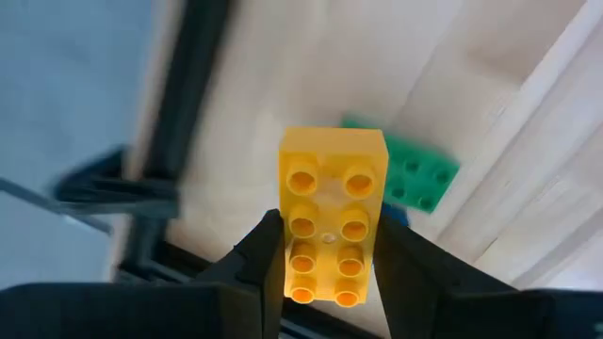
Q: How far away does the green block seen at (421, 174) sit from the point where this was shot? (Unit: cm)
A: 15.5
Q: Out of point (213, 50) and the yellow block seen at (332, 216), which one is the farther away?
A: point (213, 50)
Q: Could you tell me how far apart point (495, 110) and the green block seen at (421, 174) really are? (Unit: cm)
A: 5.1
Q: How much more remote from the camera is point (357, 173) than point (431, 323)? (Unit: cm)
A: 2.2
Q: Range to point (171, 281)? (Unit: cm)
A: 20.8
